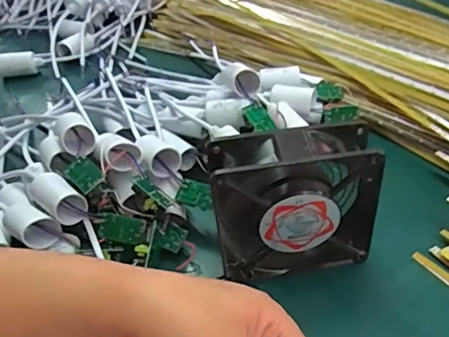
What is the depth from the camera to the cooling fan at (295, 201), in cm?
36.6
